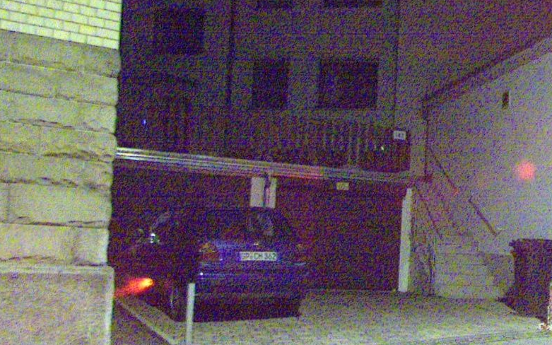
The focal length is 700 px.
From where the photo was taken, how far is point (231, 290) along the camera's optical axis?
27.5ft

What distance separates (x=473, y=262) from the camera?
499 inches

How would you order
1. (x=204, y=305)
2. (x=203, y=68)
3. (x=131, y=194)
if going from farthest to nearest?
(x=203, y=68)
(x=131, y=194)
(x=204, y=305)

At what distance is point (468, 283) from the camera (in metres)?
12.0

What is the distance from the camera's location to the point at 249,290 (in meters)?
8.42

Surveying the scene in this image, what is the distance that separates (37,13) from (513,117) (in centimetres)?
845

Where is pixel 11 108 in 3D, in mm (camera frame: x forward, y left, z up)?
(5868, 2058, 474)

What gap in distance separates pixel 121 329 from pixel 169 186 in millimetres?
5317

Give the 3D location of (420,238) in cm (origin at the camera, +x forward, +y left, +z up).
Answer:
(1312, -280, -122)

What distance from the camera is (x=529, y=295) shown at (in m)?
9.57

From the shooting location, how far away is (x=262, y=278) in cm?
844

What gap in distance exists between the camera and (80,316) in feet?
19.5

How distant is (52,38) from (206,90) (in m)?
13.9

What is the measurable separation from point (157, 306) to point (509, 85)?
7.08 meters

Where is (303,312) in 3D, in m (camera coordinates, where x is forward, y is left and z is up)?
(9.03, -0.38, -1.76)

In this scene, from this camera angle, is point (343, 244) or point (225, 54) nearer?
point (343, 244)

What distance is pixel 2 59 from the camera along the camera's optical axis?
5.85 meters

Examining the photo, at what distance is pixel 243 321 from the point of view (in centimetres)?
831

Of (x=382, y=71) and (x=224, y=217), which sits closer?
(x=224, y=217)

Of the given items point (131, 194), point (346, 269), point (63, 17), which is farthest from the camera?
point (346, 269)

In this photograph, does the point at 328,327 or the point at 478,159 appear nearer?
the point at 328,327

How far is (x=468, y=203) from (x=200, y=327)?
7.49 meters

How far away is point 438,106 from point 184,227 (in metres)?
9.14
